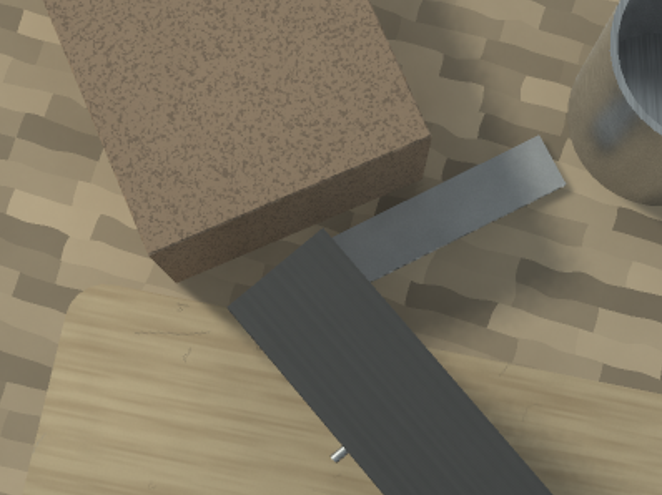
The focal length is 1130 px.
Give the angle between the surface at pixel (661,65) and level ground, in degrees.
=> 0
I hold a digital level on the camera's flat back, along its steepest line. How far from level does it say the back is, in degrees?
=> 11
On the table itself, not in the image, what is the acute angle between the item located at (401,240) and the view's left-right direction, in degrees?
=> 27
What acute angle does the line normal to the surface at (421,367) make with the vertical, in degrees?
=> 0
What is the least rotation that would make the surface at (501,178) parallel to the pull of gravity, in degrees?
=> 90
